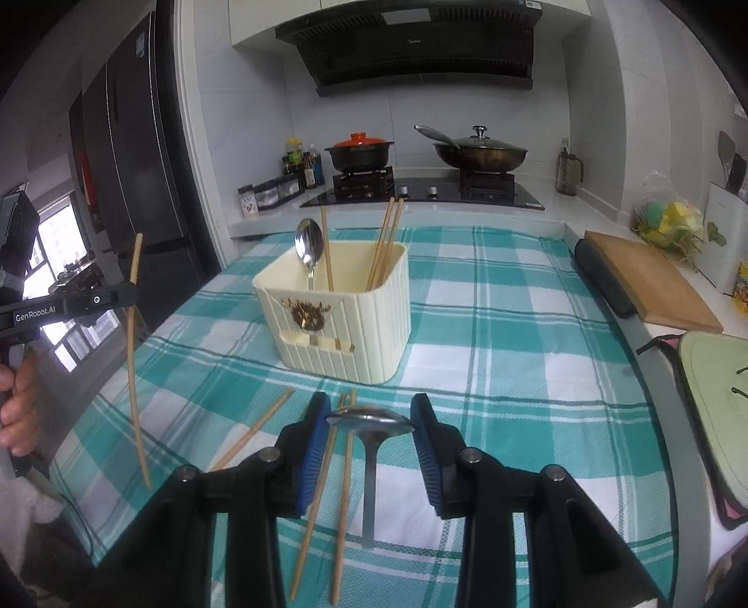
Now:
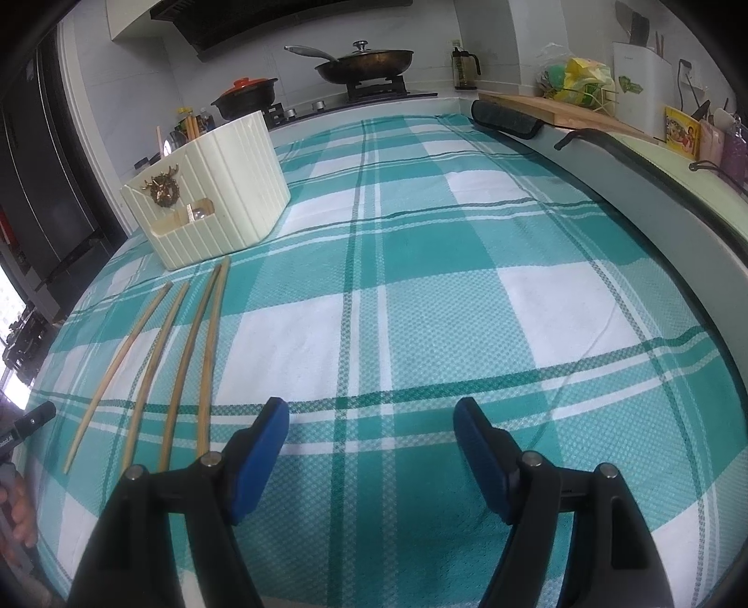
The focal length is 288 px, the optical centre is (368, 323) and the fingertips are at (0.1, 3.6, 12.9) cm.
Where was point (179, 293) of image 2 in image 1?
[305, 409]
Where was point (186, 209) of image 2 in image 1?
[325, 339]
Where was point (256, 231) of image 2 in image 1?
[384, 373]
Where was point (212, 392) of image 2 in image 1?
[346, 523]
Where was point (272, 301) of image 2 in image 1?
[398, 461]
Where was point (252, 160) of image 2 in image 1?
[396, 312]
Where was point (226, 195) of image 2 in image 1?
[370, 347]
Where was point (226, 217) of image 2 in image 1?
[363, 360]
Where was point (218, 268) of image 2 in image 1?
[344, 397]
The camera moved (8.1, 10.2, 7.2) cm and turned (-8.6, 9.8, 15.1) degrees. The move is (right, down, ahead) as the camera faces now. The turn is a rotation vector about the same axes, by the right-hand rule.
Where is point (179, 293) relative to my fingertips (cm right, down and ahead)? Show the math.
In image 1: (305, 409)
Lens distortion: too large to triangulate
Estimated depth ≈ 22.8 cm
Right of the camera ≈ -17.9 cm
Down from the camera ≈ -2.8 cm
From the fingertips = (right, down, depth) - fingertips = (-17.9, -2.8, 22.8) - (0.1, 3.6, 12.9) = (-18.0, -6.4, 9.9) cm
Would closing now pinch that exact spot? no
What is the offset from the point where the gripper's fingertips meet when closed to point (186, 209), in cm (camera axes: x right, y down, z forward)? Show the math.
In image 1: (325, 339)
Lens distortion: too large to triangulate
Estimated depth ≈ 22.3 cm
Right of the camera ≈ -17.8 cm
Down from the camera ≈ -11.1 cm
From the fingertips = (right, down, depth) - fingertips = (-17.8, -11.1, 22.3) - (0.1, 3.6, 12.9) = (-17.9, -14.7, 9.4) cm
Would closing now pinch that exact spot? no
